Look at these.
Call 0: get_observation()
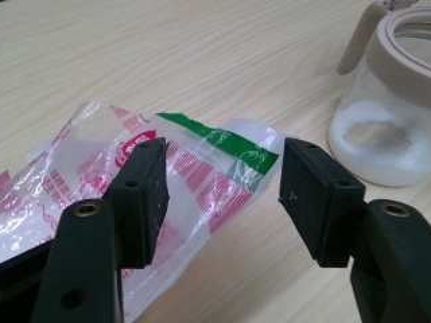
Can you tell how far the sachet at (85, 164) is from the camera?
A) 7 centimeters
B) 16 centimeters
B
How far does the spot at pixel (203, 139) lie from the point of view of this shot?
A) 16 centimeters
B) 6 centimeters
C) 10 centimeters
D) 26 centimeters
A
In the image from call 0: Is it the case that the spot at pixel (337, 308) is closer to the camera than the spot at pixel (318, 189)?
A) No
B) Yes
A
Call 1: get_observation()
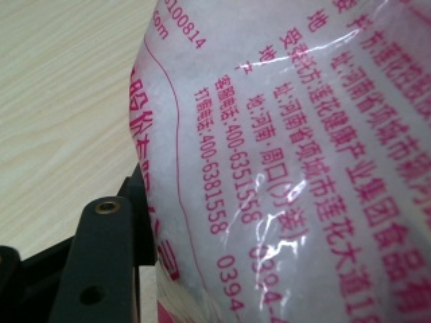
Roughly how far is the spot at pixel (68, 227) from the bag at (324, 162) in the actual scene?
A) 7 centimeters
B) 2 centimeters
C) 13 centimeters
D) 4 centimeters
C
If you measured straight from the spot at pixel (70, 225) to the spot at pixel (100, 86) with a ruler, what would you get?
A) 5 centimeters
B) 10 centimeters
B
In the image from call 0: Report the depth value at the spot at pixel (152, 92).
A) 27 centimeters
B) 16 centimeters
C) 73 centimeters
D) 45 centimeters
A
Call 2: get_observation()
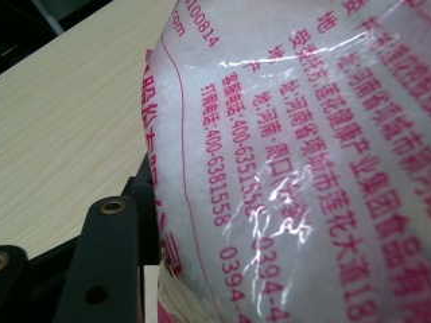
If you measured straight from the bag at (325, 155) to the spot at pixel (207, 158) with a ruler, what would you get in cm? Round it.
3 centimeters
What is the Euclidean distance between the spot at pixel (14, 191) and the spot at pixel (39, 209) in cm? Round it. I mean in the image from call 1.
2 centimeters
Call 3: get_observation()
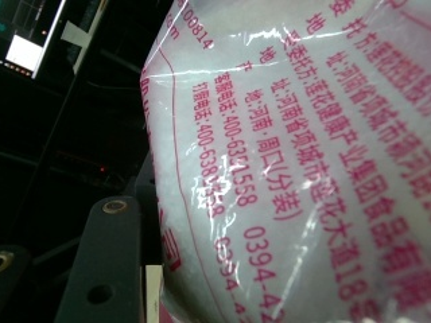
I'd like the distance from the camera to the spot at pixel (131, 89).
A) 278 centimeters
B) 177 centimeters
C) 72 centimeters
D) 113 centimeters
B
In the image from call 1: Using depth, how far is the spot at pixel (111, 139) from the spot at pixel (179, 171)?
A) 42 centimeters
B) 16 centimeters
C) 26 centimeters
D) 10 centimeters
D
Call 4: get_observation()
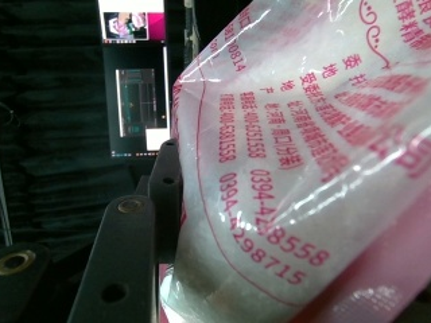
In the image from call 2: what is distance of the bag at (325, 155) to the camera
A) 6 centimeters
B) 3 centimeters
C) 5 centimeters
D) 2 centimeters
A
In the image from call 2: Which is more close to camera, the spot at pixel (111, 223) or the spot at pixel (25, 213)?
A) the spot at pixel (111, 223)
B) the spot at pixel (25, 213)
A
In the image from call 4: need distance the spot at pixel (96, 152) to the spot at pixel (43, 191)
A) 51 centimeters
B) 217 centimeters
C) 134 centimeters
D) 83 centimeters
A
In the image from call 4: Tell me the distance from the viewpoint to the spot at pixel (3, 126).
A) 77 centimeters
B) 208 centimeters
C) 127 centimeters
B
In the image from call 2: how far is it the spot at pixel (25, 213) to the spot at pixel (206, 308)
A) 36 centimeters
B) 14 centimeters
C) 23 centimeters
C
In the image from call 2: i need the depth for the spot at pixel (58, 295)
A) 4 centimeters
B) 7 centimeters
B
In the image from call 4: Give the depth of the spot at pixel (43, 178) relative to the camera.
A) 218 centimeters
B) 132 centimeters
A
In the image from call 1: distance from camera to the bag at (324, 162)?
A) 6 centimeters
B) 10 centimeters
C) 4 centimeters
A
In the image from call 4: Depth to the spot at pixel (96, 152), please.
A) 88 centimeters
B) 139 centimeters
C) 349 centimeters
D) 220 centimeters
D
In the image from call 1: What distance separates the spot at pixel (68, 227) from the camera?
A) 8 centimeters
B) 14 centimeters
B
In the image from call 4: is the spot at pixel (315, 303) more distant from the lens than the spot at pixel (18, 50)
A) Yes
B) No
B
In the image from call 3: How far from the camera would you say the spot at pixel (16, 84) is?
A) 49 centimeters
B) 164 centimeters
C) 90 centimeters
B
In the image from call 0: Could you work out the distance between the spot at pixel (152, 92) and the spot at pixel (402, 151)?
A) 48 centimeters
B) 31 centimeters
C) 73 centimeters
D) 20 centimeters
D
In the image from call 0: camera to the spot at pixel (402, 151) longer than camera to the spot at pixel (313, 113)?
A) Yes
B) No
B
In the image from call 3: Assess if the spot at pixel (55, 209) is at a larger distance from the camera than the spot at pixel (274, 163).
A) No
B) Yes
B
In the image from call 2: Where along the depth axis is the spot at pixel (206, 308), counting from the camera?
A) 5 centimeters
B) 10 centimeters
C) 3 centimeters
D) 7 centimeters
D
